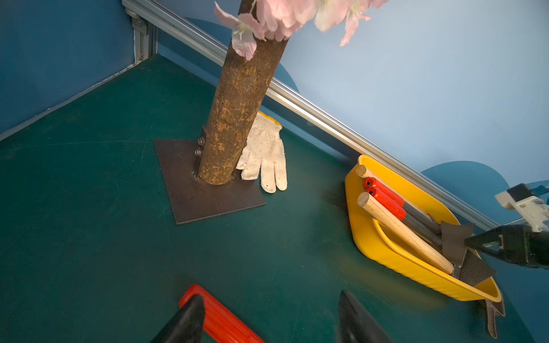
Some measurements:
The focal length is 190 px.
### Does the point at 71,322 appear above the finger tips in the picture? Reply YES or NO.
NO.

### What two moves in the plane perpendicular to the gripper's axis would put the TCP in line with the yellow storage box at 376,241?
174 mm right / 131 mm down.

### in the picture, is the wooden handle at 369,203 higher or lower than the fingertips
Higher.

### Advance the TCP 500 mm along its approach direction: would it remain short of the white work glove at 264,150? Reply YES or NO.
NO.

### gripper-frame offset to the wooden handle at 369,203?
146 mm right / 62 mm down / 181 mm forward.

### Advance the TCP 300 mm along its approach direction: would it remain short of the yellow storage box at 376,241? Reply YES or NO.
NO.

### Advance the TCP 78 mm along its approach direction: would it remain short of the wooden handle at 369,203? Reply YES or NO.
YES.

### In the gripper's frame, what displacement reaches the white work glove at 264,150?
14 mm left / 29 mm down / 318 mm forward.

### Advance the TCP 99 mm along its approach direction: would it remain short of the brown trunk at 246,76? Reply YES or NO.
YES.

